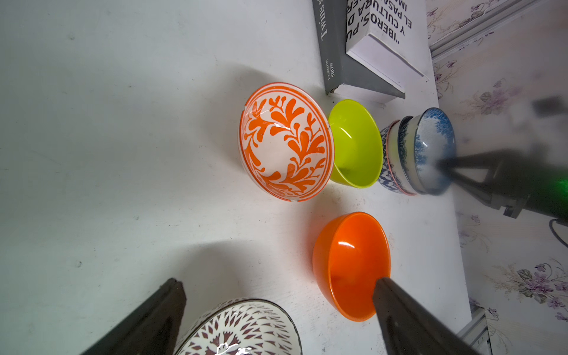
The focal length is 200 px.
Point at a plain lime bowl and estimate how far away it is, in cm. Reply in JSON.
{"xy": [358, 164], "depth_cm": 30.2}
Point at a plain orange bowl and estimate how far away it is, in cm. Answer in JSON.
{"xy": [352, 252], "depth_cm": 27.7}
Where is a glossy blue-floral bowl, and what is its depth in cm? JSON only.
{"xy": [427, 138], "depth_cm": 32.5}
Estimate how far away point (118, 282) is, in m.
0.159
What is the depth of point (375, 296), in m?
0.096
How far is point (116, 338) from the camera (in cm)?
6.1
